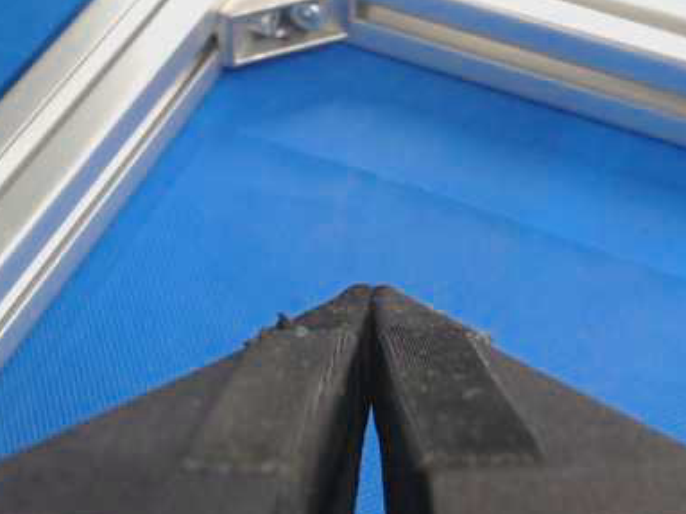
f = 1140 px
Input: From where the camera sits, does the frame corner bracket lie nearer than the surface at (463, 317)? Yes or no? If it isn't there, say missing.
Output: no
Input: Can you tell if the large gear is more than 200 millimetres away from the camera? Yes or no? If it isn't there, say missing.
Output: missing
